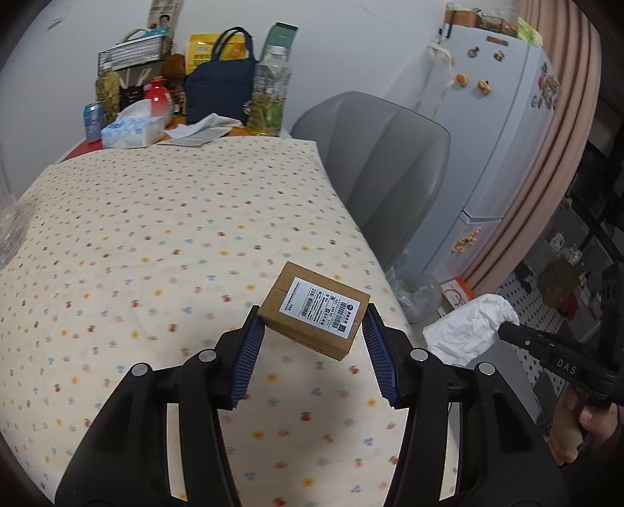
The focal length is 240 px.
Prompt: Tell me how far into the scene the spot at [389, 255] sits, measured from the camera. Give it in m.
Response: 0.557 meters.

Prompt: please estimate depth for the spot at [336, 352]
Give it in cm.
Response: 10.2 centimeters.

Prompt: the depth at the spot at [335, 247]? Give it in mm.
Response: 284 millimeters.

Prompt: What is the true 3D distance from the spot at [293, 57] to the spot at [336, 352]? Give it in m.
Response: 1.004 meters.

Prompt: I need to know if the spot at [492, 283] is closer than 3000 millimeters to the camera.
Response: Yes.

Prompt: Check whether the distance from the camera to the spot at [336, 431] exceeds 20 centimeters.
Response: No.

